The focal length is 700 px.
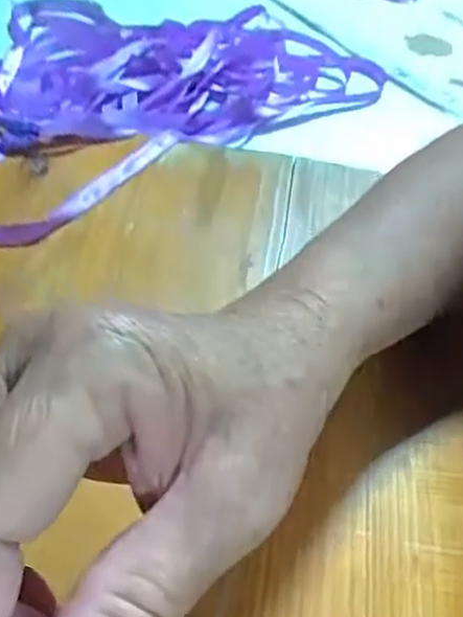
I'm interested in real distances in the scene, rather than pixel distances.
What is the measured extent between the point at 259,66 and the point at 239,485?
42.8cm

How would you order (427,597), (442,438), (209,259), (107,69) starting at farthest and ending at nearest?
(107,69) → (209,259) → (442,438) → (427,597)

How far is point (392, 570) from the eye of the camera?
10.07 inches

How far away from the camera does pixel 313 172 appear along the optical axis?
40.3cm

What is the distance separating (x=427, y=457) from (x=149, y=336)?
0.175 m

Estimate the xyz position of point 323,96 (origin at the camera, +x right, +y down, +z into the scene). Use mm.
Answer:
(68, -156, 523)

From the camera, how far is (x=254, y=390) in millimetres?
159

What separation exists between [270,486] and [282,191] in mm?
255

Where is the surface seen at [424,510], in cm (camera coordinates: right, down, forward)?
(7.5, 7.8, 26.9)

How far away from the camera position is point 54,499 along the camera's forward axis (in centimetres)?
13.2

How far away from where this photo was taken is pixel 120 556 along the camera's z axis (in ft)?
0.468

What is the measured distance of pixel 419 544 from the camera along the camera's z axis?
26.1 centimetres

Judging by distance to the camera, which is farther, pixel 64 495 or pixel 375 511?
pixel 375 511

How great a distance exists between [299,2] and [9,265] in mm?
471

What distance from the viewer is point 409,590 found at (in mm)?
251

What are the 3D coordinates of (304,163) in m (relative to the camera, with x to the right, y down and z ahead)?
(0.042, -0.082, 0.403)

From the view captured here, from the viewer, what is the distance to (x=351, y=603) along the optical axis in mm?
247

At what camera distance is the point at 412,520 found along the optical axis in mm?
266

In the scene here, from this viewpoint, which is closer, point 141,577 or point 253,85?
point 141,577

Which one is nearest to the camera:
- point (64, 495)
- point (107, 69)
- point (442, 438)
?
point (64, 495)

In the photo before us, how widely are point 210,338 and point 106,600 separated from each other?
60 mm

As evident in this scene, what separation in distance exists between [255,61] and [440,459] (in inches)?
13.70

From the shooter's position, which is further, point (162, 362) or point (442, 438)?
point (442, 438)
